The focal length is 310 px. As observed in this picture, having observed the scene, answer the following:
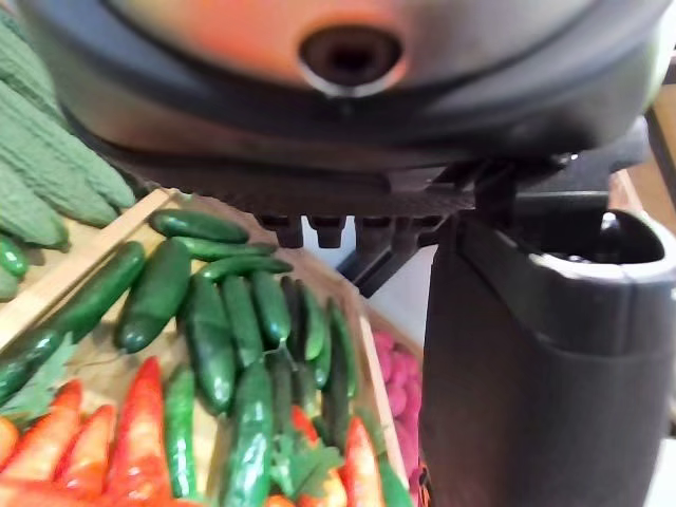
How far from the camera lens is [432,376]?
8.7 cm

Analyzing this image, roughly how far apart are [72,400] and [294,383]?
0.216m

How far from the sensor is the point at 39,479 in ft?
0.573

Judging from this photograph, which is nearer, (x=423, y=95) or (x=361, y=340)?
(x=423, y=95)

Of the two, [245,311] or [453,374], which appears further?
[245,311]

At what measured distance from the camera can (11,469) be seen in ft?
0.549

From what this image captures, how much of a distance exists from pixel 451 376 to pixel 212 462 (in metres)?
0.277

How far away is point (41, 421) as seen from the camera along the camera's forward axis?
0.665 ft

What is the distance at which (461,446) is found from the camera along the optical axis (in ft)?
0.230

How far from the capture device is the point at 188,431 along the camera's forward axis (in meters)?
0.264

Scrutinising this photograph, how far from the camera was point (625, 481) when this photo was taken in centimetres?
4.5

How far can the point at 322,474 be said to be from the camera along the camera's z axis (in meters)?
0.290

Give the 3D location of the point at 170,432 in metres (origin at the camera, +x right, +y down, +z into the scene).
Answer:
(-0.145, 0.129, 0.255)

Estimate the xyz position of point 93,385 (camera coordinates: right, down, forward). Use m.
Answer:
(-0.203, 0.089, 0.249)

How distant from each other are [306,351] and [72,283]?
0.798 ft

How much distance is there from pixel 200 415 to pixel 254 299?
15.6 centimetres

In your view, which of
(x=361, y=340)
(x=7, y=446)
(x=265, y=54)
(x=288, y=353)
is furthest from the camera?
(x=361, y=340)

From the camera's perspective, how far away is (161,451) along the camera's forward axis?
23.8 centimetres

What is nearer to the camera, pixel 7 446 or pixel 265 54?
pixel 265 54

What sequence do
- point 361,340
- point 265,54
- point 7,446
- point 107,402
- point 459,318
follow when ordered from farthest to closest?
point 361,340 → point 107,402 → point 7,446 → point 459,318 → point 265,54

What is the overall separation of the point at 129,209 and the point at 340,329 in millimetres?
346

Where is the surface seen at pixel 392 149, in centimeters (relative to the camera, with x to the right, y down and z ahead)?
(0.6, -1.8, 4.7)

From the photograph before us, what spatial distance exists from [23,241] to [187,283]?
13.9 cm
